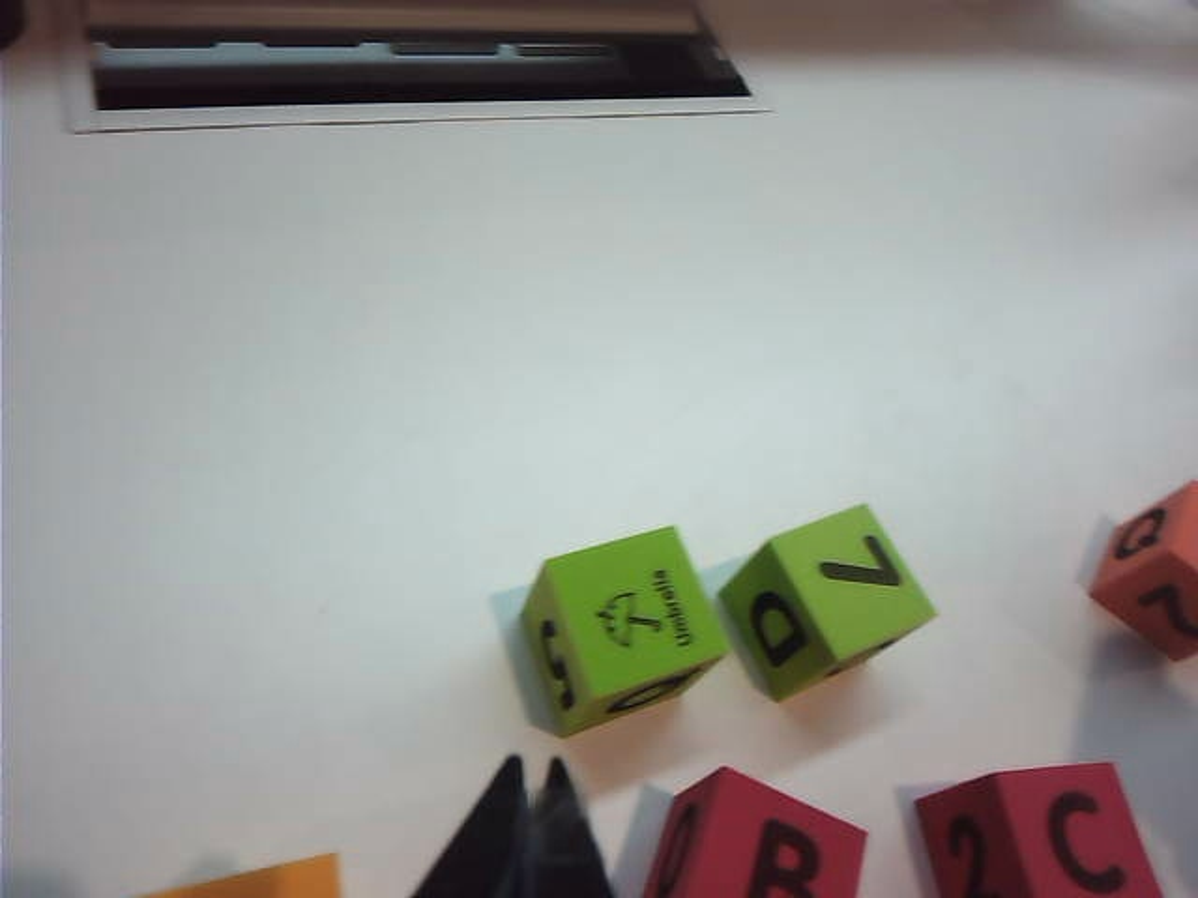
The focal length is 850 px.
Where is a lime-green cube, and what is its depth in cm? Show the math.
Position in the image: (622, 625)
Opposite edges: (536, 655), (702, 595)
Apparent span = sqrt((702 - 536)**2 + (655 - 595)**2) = 177 px
True span ~ 6.5 cm
Distance = focal length * true span / apparent span = 850 * 6.5 / 177 = 31.2 cm
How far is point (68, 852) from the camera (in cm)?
25.4
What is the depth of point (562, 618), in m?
0.283
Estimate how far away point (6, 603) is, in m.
0.286
